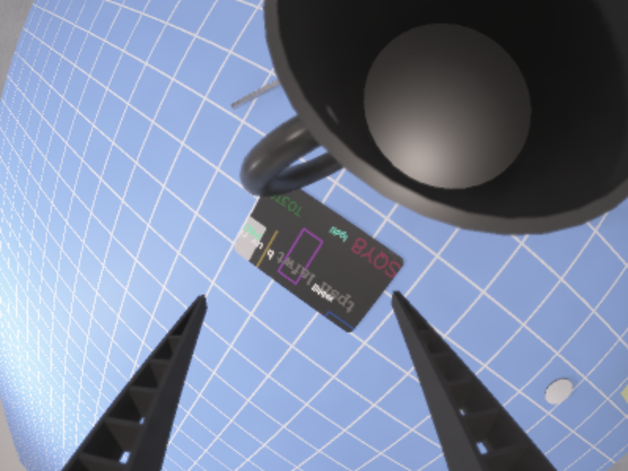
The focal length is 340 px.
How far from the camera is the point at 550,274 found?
0.147m

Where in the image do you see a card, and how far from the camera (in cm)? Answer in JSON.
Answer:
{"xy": [318, 255], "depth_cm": 18.3}

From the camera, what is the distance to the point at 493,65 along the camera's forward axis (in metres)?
0.134

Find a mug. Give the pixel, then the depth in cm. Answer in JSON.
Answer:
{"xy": [471, 74], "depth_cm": 13.9}

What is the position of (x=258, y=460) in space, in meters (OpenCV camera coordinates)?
(-0.045, 0.187, 0.234)

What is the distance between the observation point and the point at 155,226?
217 mm

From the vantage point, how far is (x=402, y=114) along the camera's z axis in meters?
0.153

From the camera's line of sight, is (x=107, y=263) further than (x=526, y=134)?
Yes

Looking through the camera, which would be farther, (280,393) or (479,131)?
(280,393)

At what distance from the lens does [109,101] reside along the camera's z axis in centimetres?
21.3

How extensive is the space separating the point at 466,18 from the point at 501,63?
28 mm

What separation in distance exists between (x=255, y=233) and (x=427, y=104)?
0.384 ft

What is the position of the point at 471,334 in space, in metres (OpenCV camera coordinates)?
(0.087, 0.054, 0.166)

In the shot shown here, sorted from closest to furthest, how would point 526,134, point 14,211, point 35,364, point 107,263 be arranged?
1. point 526,134
2. point 107,263
3. point 14,211
4. point 35,364

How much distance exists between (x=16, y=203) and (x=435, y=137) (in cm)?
43.3

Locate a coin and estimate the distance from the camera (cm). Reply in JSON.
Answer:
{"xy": [557, 391], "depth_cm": 15.1}

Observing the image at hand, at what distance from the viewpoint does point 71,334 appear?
0.945 feet

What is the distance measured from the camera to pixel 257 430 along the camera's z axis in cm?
22.6

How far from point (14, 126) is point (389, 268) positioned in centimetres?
42.7

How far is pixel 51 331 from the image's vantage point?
0.306 meters
